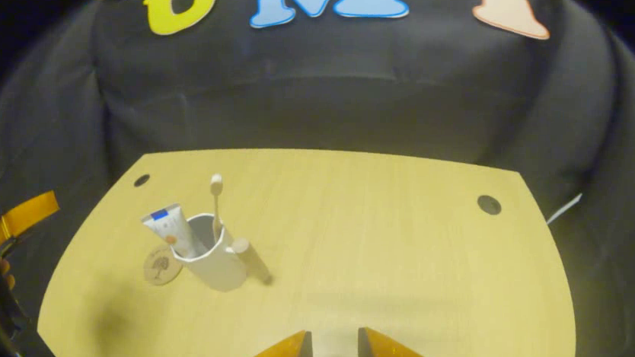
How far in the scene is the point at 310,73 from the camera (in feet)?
1.706

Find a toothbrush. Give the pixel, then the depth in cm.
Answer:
[216,192], 23.6 cm

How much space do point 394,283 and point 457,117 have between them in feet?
1.403

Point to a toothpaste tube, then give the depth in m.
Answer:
(173, 227), 0.224 m

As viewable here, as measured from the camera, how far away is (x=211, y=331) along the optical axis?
0.251m

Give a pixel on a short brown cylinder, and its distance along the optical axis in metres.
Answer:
(251, 258), 0.267 metres

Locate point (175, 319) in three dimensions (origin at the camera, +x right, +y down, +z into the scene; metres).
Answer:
(-0.224, 0.226, 0.264)

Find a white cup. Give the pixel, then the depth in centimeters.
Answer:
(217, 263), 26.5 centimeters

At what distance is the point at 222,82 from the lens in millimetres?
594

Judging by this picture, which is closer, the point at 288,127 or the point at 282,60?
the point at 282,60

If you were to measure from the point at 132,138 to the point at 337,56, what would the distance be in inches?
34.88

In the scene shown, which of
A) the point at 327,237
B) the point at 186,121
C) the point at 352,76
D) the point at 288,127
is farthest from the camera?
the point at 186,121

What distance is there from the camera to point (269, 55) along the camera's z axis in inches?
20.37

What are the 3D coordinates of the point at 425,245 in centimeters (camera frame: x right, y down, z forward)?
(17.0, 11.5, 34.3)

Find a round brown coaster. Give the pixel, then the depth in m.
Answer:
[163,267], 0.344 m

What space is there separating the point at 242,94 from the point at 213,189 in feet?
1.533

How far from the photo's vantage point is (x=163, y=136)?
0.786 m

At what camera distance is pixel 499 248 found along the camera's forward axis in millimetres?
312

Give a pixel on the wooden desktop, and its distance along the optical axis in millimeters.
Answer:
(377, 244), 357 millimeters

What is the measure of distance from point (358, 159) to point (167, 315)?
529 mm

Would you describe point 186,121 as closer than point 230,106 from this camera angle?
No

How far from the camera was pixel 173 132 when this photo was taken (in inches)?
29.86

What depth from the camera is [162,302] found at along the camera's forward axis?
28.8cm
